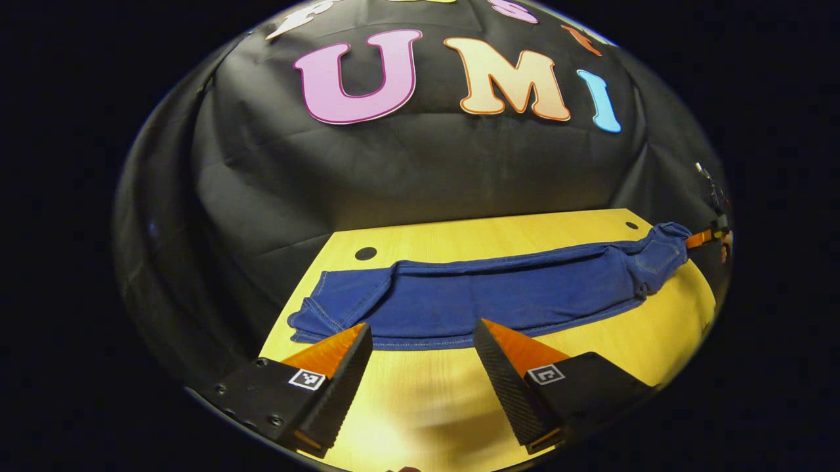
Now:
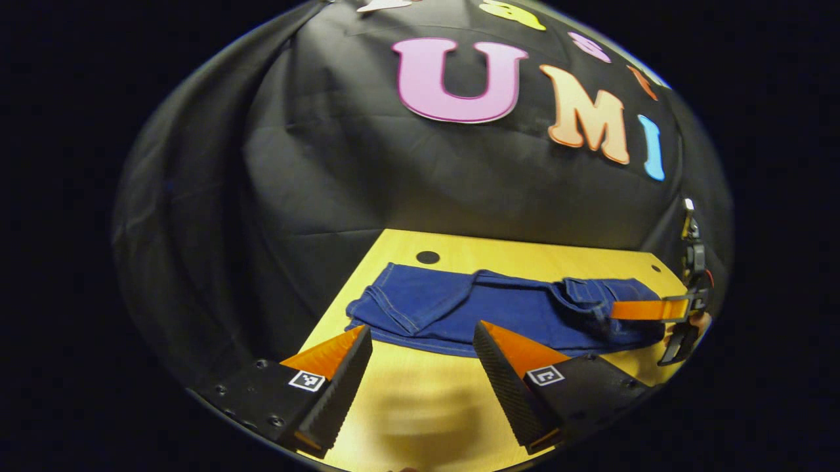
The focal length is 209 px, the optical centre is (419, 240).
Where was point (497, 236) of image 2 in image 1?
[438, 220]
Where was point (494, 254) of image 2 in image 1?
[433, 239]
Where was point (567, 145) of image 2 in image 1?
[487, 114]
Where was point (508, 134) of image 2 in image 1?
[418, 117]
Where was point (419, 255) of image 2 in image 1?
[357, 254]
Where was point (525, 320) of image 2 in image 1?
[451, 307]
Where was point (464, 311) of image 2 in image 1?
[389, 306]
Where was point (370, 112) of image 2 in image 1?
[287, 132]
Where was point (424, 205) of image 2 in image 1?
[357, 205]
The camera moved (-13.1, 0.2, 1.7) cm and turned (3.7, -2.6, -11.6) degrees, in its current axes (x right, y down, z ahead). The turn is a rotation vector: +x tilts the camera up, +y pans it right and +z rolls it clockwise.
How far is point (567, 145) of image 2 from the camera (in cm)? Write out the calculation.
Match in image 1: (487, 114)
Lens distortion: too large to triangulate
Depth by eye ≈ 37.3 cm
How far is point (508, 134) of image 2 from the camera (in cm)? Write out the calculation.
Match in image 1: (418, 117)
Lens distortion: too large to triangulate
Depth by eye ≈ 39.2 cm
